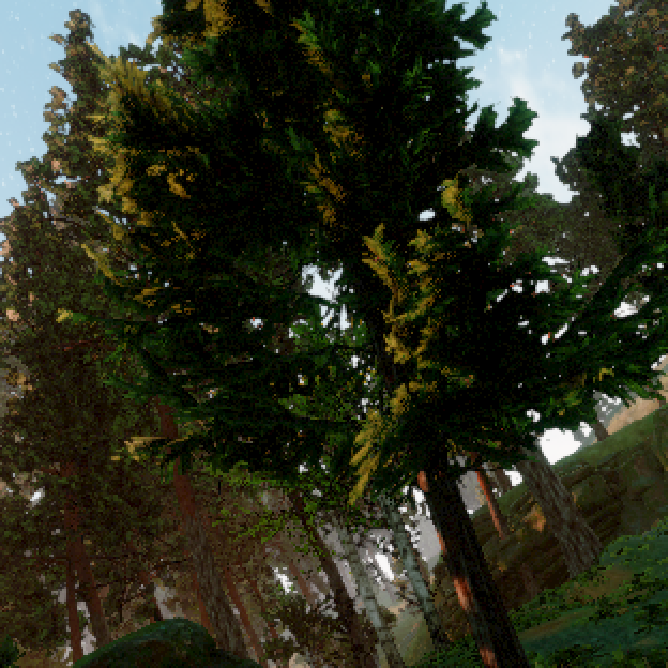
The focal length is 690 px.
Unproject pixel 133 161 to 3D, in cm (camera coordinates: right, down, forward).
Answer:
(-256, -220, 902)

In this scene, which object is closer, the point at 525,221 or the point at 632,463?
the point at 632,463

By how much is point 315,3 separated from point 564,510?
2712 cm

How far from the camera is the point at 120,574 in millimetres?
38827

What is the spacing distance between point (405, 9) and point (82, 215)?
35.0 metres

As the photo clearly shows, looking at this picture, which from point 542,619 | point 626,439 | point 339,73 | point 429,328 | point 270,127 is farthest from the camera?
point 626,439

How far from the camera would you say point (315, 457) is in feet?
30.6

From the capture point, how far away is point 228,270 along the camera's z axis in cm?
822

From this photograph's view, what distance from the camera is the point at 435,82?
23.7 ft

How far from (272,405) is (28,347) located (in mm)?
33809

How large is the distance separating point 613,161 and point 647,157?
2827 centimetres

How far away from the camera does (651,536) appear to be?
27.4 metres

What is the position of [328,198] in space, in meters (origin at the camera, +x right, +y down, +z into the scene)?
(-0.04, -1.38, 7.08)

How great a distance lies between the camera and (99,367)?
38.6m

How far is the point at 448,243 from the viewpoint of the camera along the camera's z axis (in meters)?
4.98

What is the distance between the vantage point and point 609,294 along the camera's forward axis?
809cm

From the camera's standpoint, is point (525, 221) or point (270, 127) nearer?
point (270, 127)

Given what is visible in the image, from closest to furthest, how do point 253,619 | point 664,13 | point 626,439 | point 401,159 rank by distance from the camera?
point 401,159 < point 626,439 < point 664,13 < point 253,619

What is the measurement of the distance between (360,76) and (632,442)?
42263mm

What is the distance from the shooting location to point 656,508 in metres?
38.1

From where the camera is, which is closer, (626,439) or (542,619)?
(542,619)

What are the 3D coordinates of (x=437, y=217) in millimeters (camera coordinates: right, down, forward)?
(1184, -1309, 7739)

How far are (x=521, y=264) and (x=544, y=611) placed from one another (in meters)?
15.8
